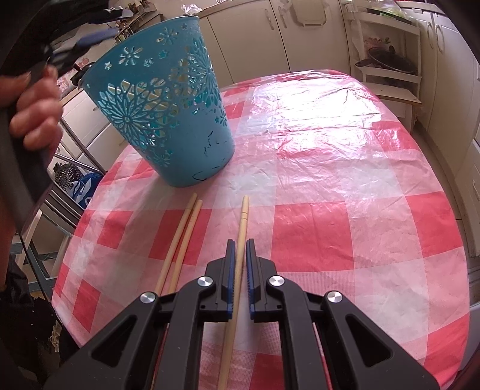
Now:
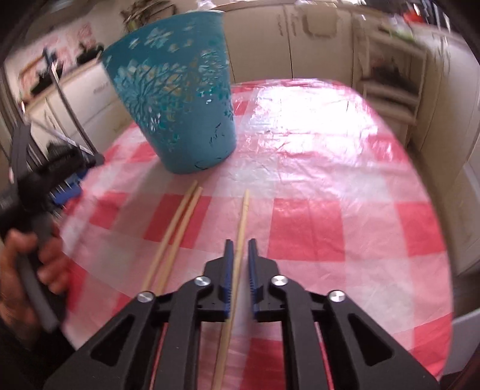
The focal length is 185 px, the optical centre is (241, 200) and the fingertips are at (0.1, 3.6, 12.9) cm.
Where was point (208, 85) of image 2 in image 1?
[193, 95]
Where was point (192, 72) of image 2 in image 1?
[172, 84]
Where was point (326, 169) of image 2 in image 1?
[330, 167]
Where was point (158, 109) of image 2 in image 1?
[145, 127]
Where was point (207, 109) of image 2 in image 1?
[195, 119]
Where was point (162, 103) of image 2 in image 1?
[148, 120]
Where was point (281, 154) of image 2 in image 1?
[281, 156]
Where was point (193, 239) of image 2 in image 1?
[196, 255]
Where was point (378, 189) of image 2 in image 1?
[386, 183]
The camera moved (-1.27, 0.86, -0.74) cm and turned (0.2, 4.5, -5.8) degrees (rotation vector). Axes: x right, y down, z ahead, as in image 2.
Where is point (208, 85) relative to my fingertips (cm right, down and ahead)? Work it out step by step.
In image 1: (193, 95)
Lens distortion: large, but it mostly cancels out here
Corrected for the turn = (193, 95) rotated by (-0.2, -4.5, 5.8) degrees = (188, 88)
Parallax in x = 188 - 208 = -20 px
Pixels from centre = 188 - 241 = -53 px
Depth = (focal length · move right - pixels from centre · move ahead) / parallax = (185 · (-1.27) - (-53) · (-0.74)) / (-20) = (-234.95 - 39.22) / (-20) = -274.17 / (-20) = 13.7 cm
Right of the camera ≈ -2.8 cm
Down from the camera ≈ -10.0 cm
Offset = (right, down, depth) - fingertips = (-2.8, -10.0, 13.7) - (0.1, 3.6, 12.9) = (-2.9, -13.6, 0.8) cm
Between the fingers? no
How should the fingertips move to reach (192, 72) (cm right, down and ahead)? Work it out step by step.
In image 1: (172, 84)
Lens distortion: large, but it mostly cancels out here
Corrected for the turn = (172, 84) rotated by (-0.2, -4.5, 5.8) degrees = (168, 74)
Parallax in x = 168 - 192 = -24 px
Pixels from centre = 168 - 241 = -73 px
Depth = (focal length · move right - pixels from centre · move ahead) / parallax = (185 · (-1.27) - (-73) · (-0.74)) / (-24) = (-234.95 - 54.02) / (-24) = -288.97 / (-24) = 12.0 cm
Right of the camera ≈ -4.0 cm
Down from the camera ≈ -10.5 cm
Offset = (right, down, depth) - fingertips = (-4.0, -10.5, 12.0) - (0.1, 3.6, 12.9) = (-4.1, -14.1, -0.9) cm
Between the fingers? no
